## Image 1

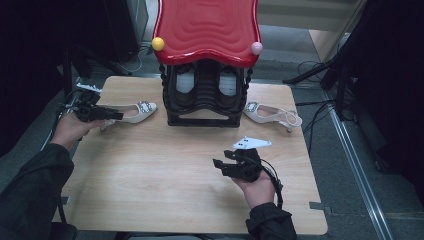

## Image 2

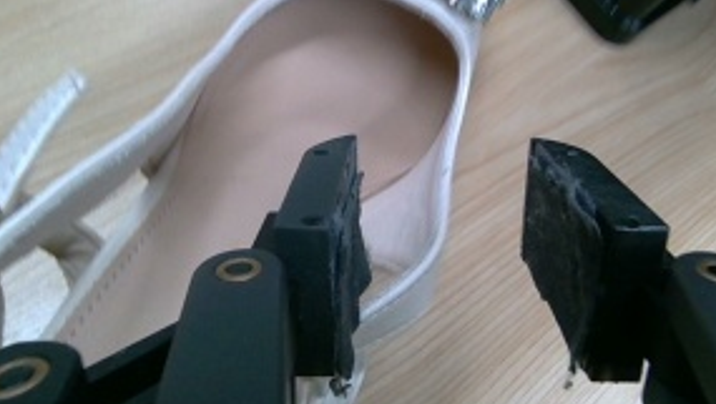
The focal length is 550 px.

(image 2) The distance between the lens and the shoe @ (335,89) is 181 mm.
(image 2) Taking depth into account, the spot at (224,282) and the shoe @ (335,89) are 119 mm apart.
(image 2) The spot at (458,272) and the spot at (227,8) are 120 mm apart.
